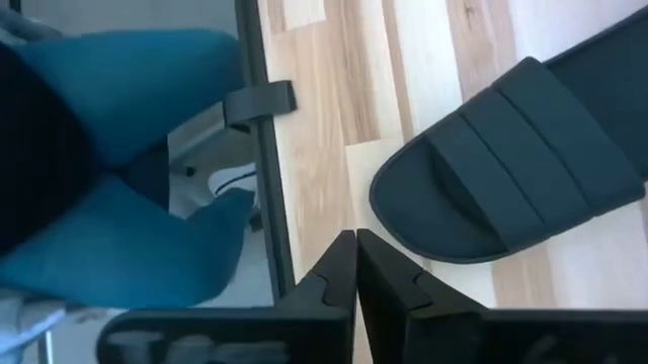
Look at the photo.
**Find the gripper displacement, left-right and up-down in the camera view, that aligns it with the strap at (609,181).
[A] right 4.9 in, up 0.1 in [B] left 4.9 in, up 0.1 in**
A

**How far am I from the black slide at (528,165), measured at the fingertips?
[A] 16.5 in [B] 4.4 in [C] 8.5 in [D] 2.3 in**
B

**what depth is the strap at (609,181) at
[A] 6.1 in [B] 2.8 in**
A

